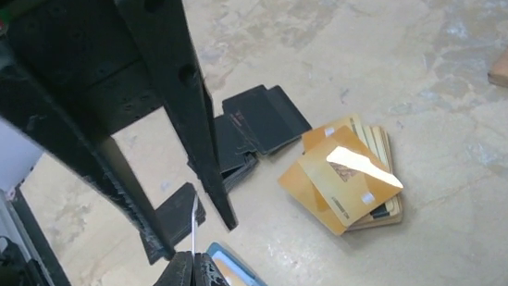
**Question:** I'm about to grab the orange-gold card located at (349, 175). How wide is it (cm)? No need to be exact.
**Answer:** around 5cm

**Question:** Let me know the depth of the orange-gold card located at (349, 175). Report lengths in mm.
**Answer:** around 337mm

